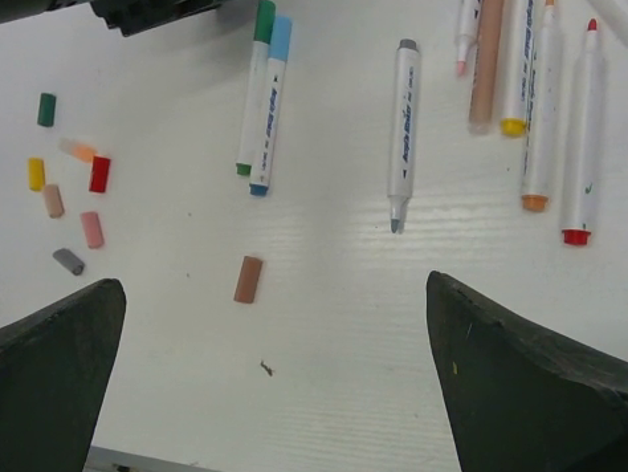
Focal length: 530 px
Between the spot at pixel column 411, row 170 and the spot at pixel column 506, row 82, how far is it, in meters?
about 0.068 meters
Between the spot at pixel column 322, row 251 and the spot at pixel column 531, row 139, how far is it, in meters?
about 0.135 meters
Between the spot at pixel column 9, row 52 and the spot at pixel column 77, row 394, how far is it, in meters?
about 0.538 meters
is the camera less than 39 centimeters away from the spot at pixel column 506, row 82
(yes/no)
yes
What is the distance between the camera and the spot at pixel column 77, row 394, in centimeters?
about 11.6 centimeters
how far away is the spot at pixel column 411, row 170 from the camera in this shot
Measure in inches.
about 11.9 inches
